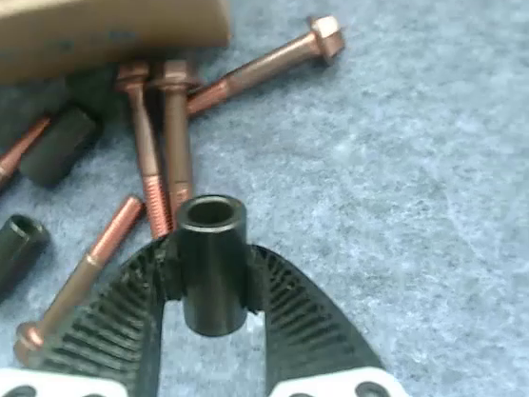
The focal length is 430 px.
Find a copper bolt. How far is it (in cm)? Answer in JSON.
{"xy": [30, 332], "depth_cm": 16.9}
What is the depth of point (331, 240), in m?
0.16
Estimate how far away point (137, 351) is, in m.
0.08
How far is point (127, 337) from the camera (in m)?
0.09
